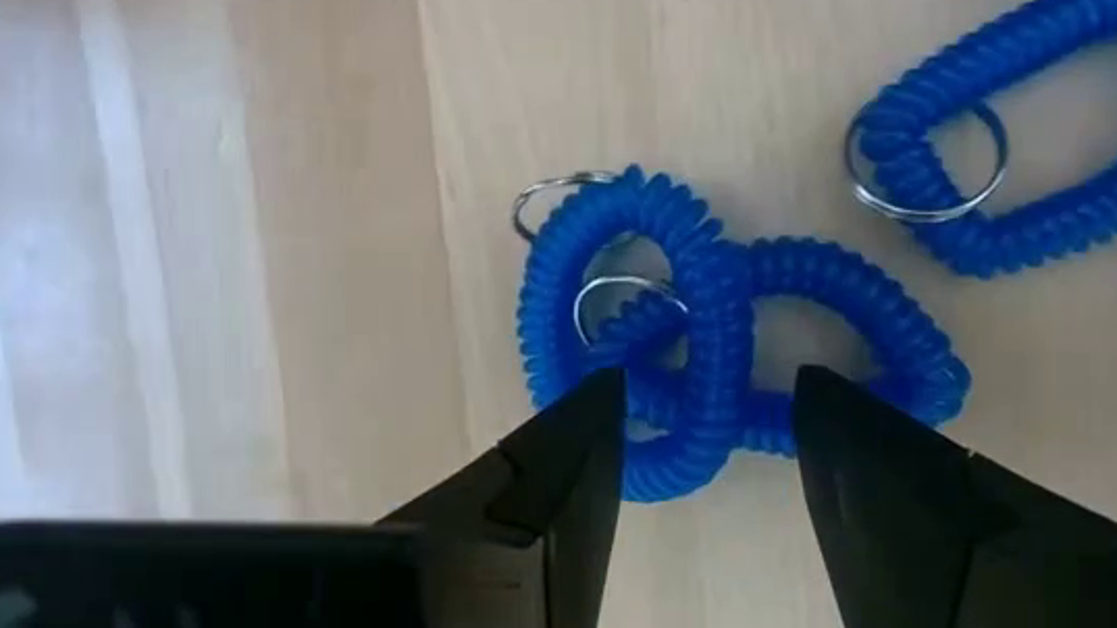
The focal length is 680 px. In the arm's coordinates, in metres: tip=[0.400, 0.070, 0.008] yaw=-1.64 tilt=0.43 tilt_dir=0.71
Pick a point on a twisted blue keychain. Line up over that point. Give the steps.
Twisted blue keychain: at (706, 319)
Where the gripper would land: (716, 397)
Error right in the image ≈ -0.002 m
Error up in the image ≈ 0.013 m
Image right, in the arm's axes = (cos(yaw), sin(yaw)) = (cos(-1.64), sin(-1.64)) = (-0.069, -0.998)
Image up, in the arm's axes = (-sin(yaw), cos(yaw)) = (0.998, -0.069)
Move = error right · image right + error up · image up = -0.002 · (-0.069, -0.998) + 0.013 · (0.998, -0.069) = (0.013, 0.001) m
New position = tip + move = (0.400, 0.070) + (0.013, 0.001) = (0.413, 0.071) m
Length of the move = √(0.013² + 0.001²) = 0.013 m
Lined up before the move (within 0.02 m)? 0.013 < 0.02, so yes
